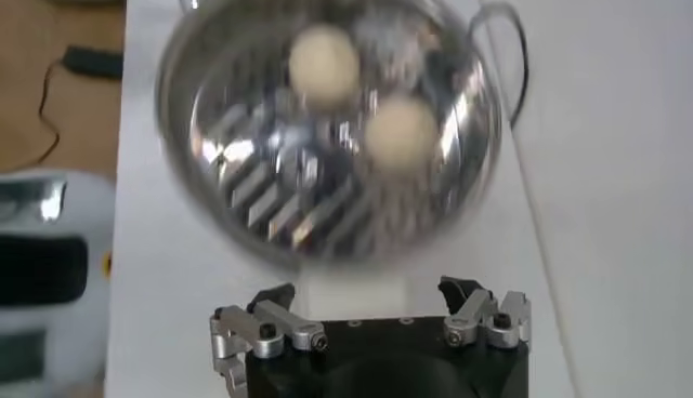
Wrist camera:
the spot at <100, 288> vs the spot at <558, 156>, which is further away
Answer:
The spot at <100, 288>.
From the camera, how far is the spot at <370, 324>? Answer in inches. Roughly is fine.
Answer:
6 inches.
Estimate the true distance between the spot at <100, 288> and the spot at <250, 134>. Answer in inches. Roughly is fine.
Answer:
30 inches.
How big is the depth gap between the spot at <540, 353> and the spot at <250, 134>? Answer in inches. Roughly is fine.
Answer:
6 inches.
